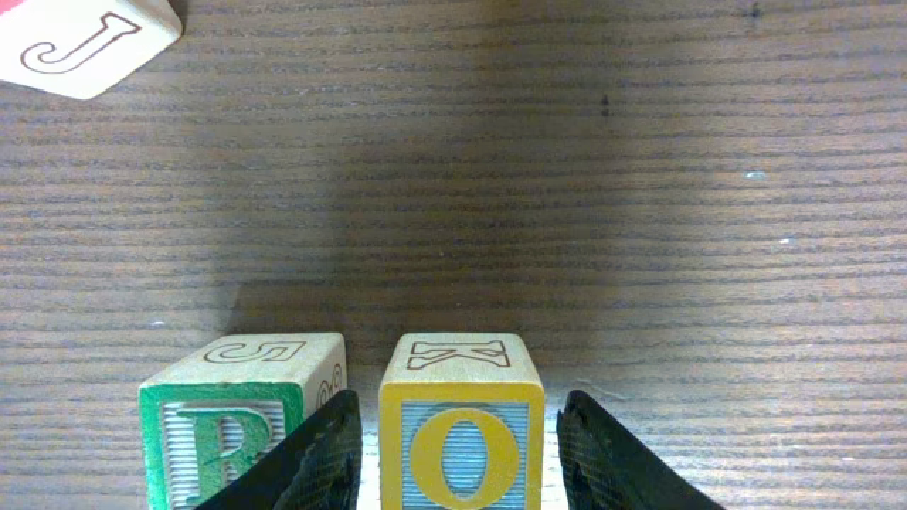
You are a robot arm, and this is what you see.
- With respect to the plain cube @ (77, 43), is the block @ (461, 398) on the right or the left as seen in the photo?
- Right
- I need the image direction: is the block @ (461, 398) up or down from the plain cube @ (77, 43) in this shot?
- Down
